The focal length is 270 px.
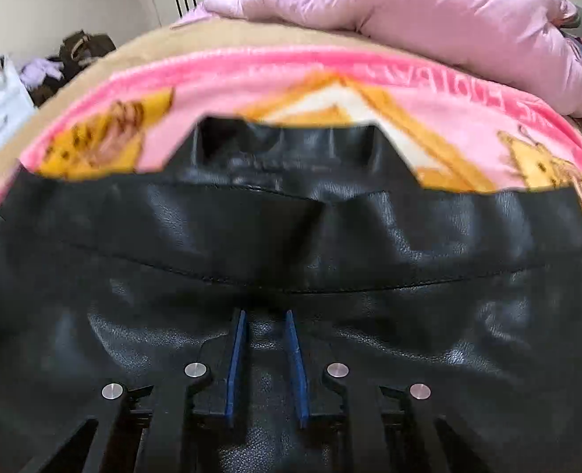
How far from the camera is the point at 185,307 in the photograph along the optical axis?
0.109m

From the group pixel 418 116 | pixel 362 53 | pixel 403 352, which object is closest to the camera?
pixel 403 352

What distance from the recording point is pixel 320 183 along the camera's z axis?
0.448ft

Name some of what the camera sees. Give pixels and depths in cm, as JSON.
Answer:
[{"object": "pink cartoon blanket", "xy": [437, 106], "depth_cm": 26.5}, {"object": "black leather jacket", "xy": [358, 242], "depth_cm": 11.7}]

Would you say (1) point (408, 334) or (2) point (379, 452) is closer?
(2) point (379, 452)

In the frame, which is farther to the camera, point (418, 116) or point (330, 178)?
point (418, 116)

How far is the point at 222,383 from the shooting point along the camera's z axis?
2.58 inches

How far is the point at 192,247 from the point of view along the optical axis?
0.383 ft

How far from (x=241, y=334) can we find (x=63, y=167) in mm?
326

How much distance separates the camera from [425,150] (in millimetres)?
221

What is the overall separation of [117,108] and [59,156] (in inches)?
4.06

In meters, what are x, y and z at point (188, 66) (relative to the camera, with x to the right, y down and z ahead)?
(-0.166, -0.294, 0.375)

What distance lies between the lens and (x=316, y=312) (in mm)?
111

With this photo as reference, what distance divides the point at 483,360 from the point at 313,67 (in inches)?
14.47

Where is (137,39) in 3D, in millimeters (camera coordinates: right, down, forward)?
(-687, -952, 879)

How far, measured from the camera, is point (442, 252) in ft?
0.374

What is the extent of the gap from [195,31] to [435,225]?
1068 mm

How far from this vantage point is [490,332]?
9.6cm
